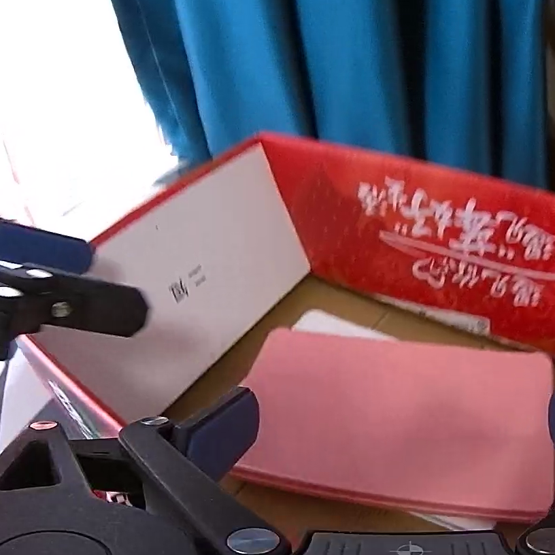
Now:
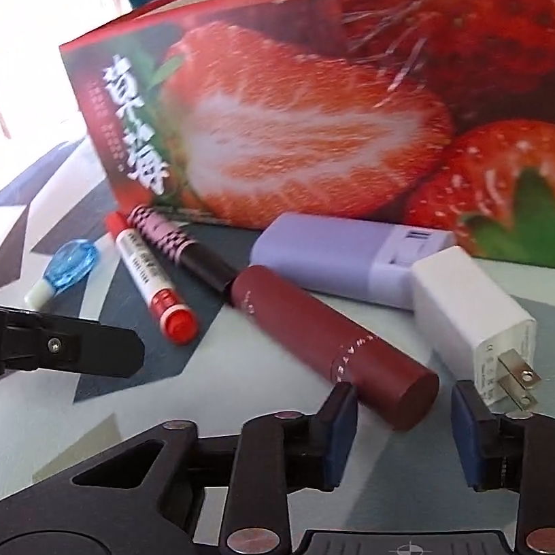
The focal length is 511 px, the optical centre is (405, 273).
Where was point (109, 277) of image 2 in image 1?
hidden
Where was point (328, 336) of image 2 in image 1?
out of view
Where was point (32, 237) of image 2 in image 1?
[8, 427]
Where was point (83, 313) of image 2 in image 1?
out of view
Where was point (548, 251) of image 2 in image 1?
out of view
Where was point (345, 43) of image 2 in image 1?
out of view
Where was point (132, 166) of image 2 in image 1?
hidden
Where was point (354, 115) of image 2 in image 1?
out of view
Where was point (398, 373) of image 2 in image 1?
out of view
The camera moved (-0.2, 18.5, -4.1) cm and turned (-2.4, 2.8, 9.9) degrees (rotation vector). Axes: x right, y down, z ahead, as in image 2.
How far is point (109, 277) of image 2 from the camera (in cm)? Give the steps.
Match in image 1: hidden, so can't triangulate
Depth by eye ≈ 26.3 cm
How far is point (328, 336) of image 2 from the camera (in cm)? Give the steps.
Match in image 1: out of view, so can't triangulate
Depth by eye ≈ 17.6 cm
